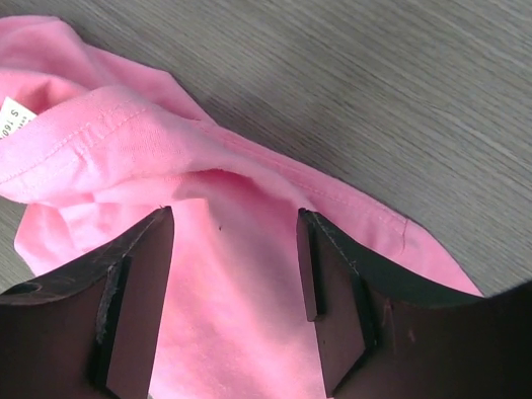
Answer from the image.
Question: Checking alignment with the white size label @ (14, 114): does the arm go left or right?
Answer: My answer: left.

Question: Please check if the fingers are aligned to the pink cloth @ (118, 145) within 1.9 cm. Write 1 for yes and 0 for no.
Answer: 0

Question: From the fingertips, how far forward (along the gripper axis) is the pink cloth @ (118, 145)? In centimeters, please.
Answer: Around 2 cm to go.

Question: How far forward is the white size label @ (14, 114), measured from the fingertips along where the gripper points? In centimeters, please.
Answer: 3 cm forward.

